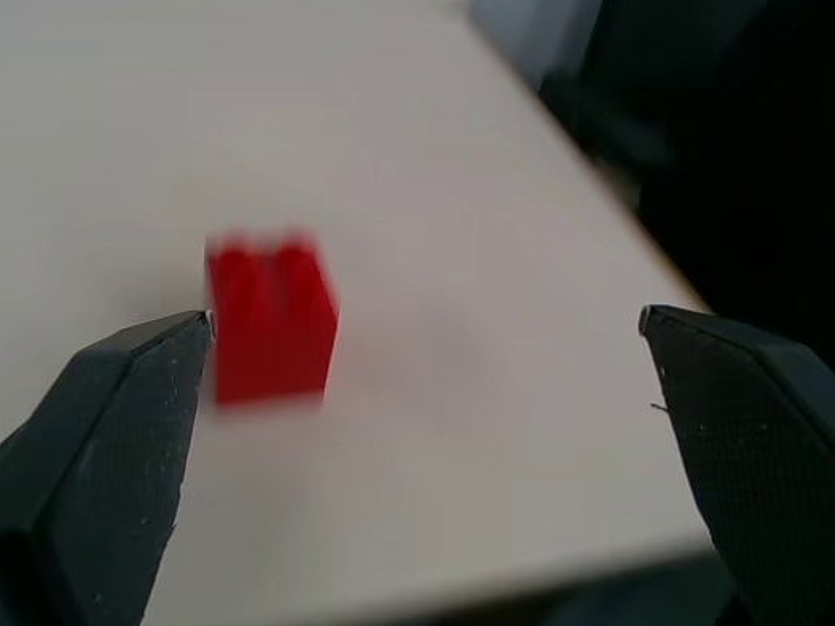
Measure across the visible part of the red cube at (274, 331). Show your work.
Actual size ~ 4.1 cm
Opposite edges: (269, 248), (279, 397)
Size in pixels = sqrt((279 - 269)**2 + (397 - 248)**2) = 149 px
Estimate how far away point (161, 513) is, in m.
0.080
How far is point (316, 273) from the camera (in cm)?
16.5
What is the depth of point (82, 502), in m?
0.061
